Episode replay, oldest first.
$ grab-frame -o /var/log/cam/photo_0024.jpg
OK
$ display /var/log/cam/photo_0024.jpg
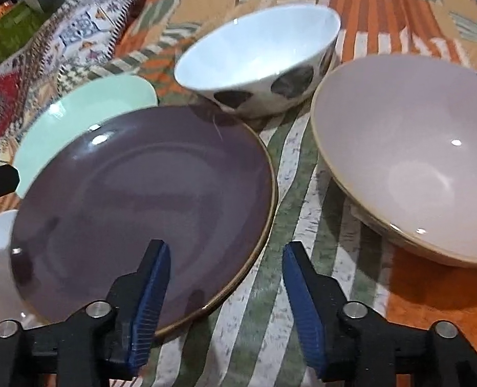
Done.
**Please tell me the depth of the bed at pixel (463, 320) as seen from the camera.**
11.7 cm, roughly.

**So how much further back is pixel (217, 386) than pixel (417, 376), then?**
6.6 cm behind.

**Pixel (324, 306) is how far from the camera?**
That's 8.5 cm.

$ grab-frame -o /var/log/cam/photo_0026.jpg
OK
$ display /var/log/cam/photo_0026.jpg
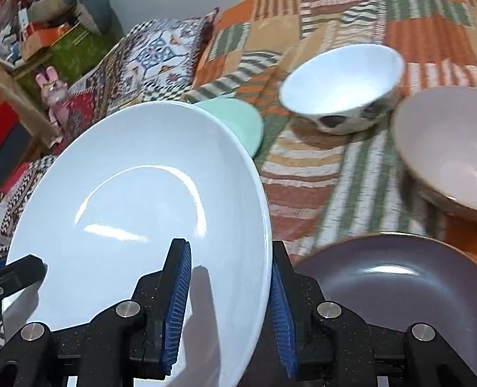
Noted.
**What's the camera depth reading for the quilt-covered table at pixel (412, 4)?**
Depth: 47.4 cm.

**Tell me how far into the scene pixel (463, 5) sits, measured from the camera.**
I'd say 43.4 cm.

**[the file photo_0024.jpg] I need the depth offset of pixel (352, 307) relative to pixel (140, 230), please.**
Depth difference is -11.4 cm.

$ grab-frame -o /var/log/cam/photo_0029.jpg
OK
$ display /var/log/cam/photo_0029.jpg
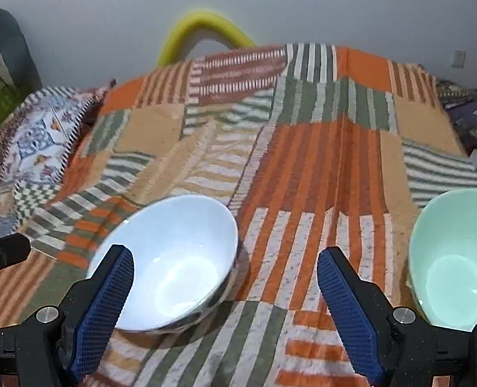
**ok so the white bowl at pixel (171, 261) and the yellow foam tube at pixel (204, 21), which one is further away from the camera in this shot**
The yellow foam tube, it's more distant.

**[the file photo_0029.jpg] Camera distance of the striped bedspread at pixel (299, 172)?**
About 36.6 cm from the camera.

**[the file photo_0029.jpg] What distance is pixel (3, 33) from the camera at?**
Looks like 105.0 cm.

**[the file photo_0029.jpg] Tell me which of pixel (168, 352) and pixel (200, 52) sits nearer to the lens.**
Pixel (168, 352) is the nearer one.

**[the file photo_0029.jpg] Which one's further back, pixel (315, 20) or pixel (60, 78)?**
Pixel (60, 78), it's more distant.

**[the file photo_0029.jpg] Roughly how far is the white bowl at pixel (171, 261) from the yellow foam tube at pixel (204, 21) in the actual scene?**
About 117.3 cm, straight-line.

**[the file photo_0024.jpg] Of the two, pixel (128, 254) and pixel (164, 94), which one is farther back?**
That's pixel (164, 94).

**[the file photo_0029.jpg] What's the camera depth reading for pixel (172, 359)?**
The camera is 22.0 cm from pixel (172, 359).

